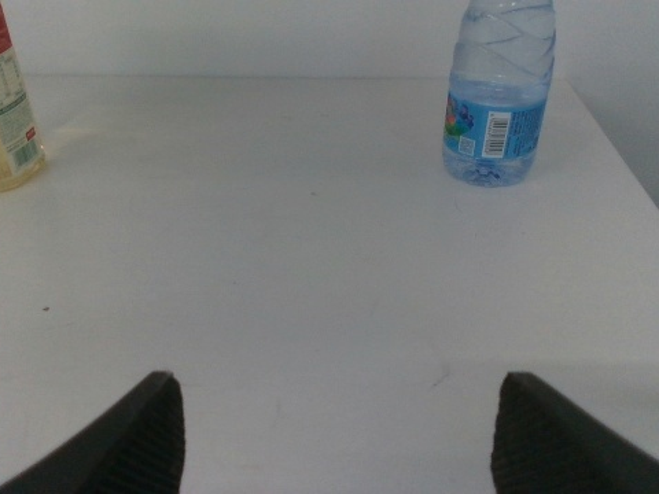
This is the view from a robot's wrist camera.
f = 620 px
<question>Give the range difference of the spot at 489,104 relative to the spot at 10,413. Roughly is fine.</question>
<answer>13 centimeters</answer>
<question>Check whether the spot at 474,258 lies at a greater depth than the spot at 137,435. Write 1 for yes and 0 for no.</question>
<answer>1</answer>
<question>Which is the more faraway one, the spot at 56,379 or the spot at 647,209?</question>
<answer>the spot at 647,209</answer>
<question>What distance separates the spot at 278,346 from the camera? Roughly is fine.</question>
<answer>32 centimeters</answer>
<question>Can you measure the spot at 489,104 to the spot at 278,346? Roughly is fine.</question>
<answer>21 centimeters</answer>
